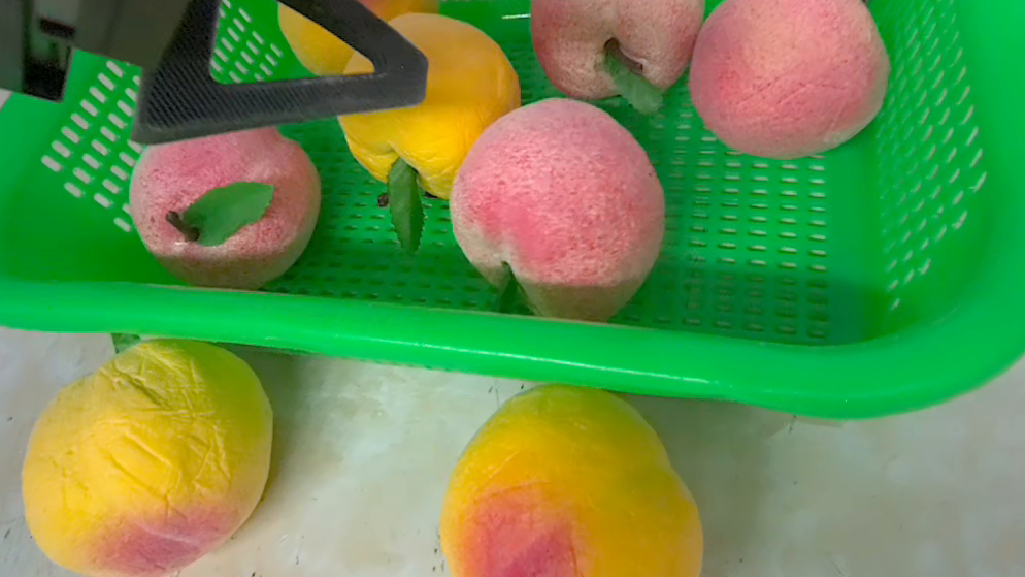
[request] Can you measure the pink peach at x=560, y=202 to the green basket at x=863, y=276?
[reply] It comes to 0.125 m.
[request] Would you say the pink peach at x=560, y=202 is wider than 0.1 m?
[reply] no
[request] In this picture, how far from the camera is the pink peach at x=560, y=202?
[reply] I'd estimate 0.235 m.
